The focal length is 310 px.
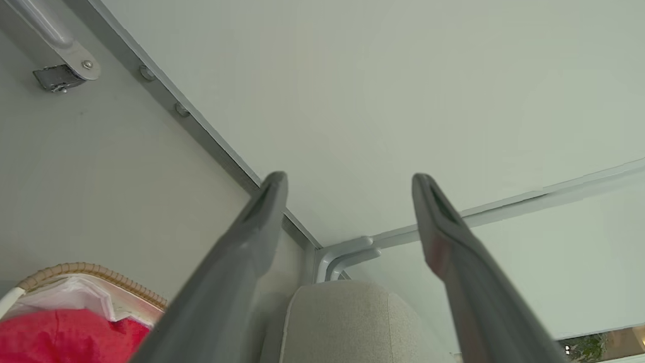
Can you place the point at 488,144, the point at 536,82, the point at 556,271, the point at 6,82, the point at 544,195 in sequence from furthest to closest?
the point at 556,271 → the point at 544,195 → the point at 488,144 → the point at 536,82 → the point at 6,82

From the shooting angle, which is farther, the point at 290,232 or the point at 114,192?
the point at 290,232

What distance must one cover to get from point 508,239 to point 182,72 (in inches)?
37.97

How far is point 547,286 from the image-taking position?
1044 mm

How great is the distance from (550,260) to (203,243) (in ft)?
3.39

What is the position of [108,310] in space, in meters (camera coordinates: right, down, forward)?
(-0.256, 0.154, 0.379)

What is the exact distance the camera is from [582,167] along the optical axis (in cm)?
68.2

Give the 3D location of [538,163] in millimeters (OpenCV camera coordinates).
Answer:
(514, -42, 689)

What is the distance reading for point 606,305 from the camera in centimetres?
111.8

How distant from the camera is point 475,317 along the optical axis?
0.203ft

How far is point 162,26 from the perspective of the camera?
544mm

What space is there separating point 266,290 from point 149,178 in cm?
39.0

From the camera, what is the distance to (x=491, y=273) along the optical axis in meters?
0.07

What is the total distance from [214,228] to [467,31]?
0.65 meters

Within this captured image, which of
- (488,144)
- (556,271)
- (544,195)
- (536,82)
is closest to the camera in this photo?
(536,82)

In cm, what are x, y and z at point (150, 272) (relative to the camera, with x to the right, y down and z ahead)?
(-30.0, 15.9, 55.6)

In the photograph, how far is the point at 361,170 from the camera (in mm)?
748

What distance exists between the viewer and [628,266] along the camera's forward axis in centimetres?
93.6

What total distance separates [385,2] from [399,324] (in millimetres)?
591

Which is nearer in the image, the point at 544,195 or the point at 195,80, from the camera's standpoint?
the point at 195,80

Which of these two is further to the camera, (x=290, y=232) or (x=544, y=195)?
(x=290, y=232)

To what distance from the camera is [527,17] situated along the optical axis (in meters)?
0.47

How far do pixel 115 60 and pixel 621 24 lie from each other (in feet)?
3.05
